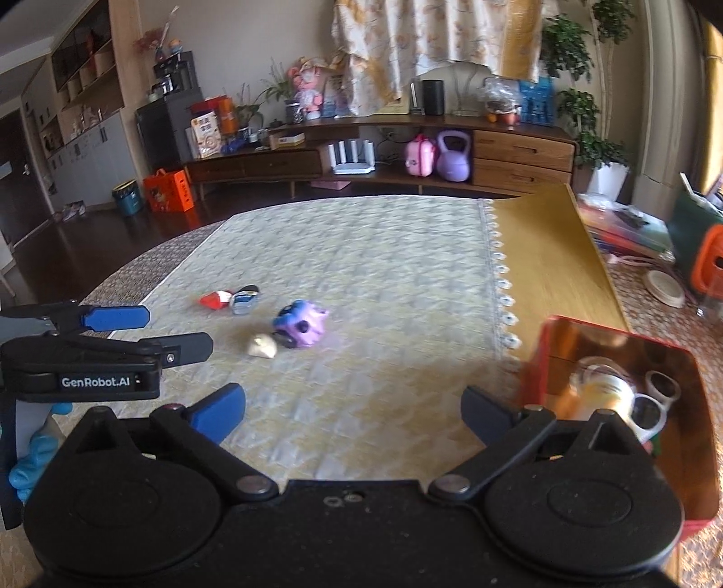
The width of the purple toy at [299, 321] is 0.05 m.
The straight-line distance between the red box at [166, 191] and the purple toy at [299, 321] is 2.44 m.
Looking at the purple toy at [299, 321] and the red box at [166, 191], the one further back is the red box.
